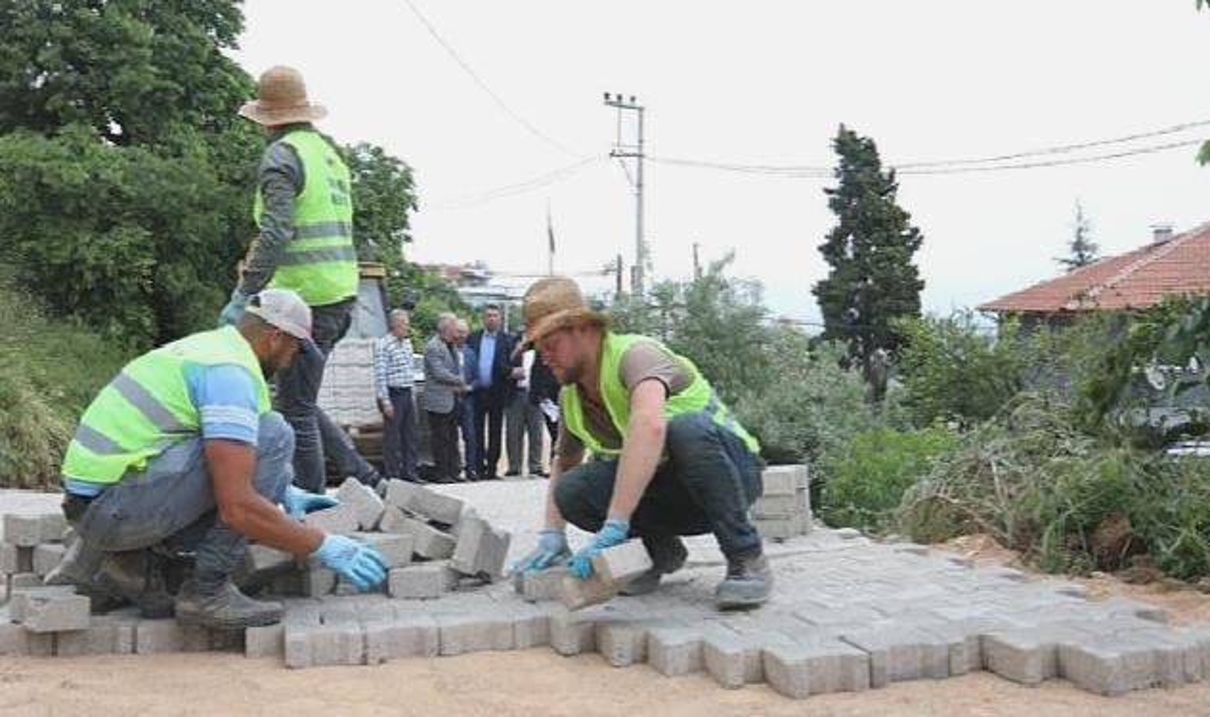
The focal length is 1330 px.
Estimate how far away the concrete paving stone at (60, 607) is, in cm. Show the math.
Endpoints: (21, 609), (91, 609)
True size ≈ 20.4 cm
Size in pixels = 91 - 21 = 70 px
Distance from the camera = focal length × true size / size in pixels = 1330 × 20.4 / 70 = 387.6 cm
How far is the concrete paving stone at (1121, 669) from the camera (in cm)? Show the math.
Endpoints: (1059, 668), (1184, 664)
True size ≈ 33.5 cm
Size in pixels = √((1184 - 1059)² + (668 - 664)²) = 125 px
Distance from the camera = focal length × true size / size in pixels = 1330 × 33.5 / 125 = 356.4 cm
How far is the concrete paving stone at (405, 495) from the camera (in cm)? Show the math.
Endpoints: (385, 481), (420, 489)
True size ≈ 13.7 cm
Size in pixels = √((420 - 385)² + (489 - 481)²) = 36 px
Distance from the camera = focal length × true size / size in pixels = 1330 × 13.7 / 36 = 506.1 cm
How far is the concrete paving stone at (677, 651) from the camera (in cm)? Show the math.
Endpoints: (646, 651), (701, 651)
True size ≈ 15.6 cm
Size in pixels = 701 - 646 = 55 px
Distance from the camera = focal length × true size / size in pixels = 1330 × 15.6 / 55 = 377.2 cm
